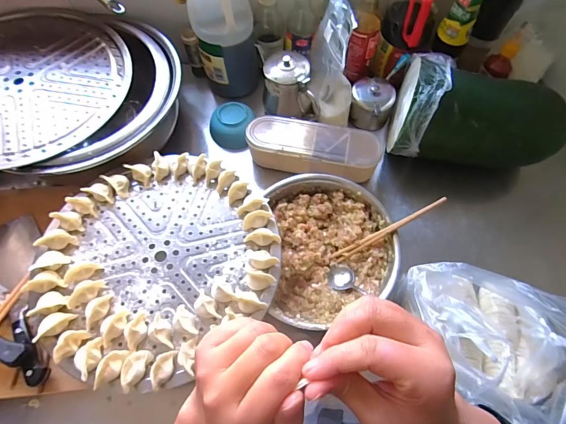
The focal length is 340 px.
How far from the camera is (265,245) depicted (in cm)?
53.5

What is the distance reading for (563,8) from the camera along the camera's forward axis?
0.74 m

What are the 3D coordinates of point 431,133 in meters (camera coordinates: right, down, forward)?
(0.274, -0.146, 0.612)

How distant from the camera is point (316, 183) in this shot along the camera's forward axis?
62.0cm

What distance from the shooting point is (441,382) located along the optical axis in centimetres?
18.0

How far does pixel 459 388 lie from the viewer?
1.496ft

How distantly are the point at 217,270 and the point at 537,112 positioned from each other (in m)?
0.65

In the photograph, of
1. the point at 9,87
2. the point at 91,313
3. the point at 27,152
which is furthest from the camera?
the point at 9,87

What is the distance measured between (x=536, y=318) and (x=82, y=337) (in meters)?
0.65

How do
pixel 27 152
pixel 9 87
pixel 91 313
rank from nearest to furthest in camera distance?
pixel 91 313, pixel 27 152, pixel 9 87

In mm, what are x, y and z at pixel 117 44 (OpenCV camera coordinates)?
(-323, -329, 690)

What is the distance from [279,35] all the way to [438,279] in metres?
0.60

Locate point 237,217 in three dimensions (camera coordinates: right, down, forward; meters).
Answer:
(-0.073, 0.009, 0.574)

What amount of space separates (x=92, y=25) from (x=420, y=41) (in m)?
0.68

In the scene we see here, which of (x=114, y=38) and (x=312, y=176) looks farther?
(x=114, y=38)

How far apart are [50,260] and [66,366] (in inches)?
6.16

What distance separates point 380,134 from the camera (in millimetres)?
803

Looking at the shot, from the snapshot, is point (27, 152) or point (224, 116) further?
point (224, 116)

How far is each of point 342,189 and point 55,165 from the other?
48.5 cm

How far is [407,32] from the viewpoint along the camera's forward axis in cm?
68.9

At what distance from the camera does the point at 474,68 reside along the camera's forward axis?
77.7 cm

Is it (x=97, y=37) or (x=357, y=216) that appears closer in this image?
(x=357, y=216)

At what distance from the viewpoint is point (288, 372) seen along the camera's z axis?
0.20 m
